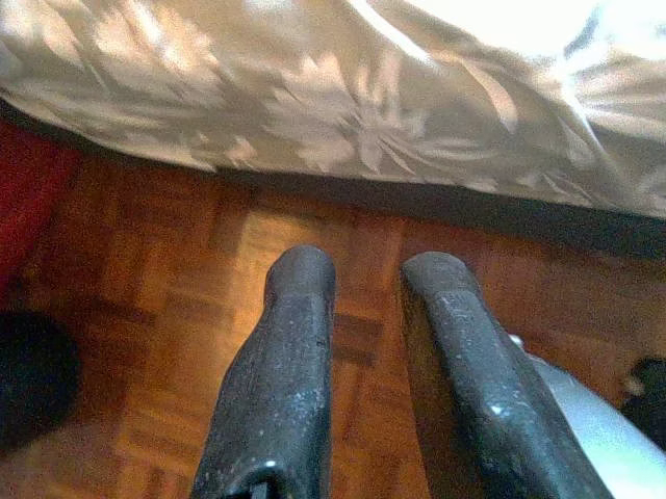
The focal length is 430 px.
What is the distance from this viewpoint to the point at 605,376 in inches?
24.69

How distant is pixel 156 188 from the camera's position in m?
0.81

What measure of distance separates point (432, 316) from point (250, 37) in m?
0.29

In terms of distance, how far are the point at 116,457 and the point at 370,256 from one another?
648 millimetres

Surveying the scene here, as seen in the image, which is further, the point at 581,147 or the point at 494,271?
the point at 494,271

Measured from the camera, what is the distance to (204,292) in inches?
30.78

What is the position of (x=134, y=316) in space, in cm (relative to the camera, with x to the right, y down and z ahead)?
(-38.9, 12.8, 81.6)

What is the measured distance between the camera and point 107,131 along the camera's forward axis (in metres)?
0.48

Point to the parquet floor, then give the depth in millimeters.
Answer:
(157, 313), 806 millimeters

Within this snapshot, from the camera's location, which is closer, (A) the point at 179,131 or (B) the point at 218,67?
(B) the point at 218,67

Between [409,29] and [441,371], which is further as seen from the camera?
[409,29]

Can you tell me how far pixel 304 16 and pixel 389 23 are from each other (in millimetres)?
60

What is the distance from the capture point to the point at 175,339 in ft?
2.62

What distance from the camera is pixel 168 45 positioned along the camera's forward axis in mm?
314

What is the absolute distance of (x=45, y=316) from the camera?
83.2cm

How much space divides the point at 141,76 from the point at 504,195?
356mm

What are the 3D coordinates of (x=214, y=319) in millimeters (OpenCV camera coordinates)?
(-220, 128, 777)

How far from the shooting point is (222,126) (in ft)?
1.34
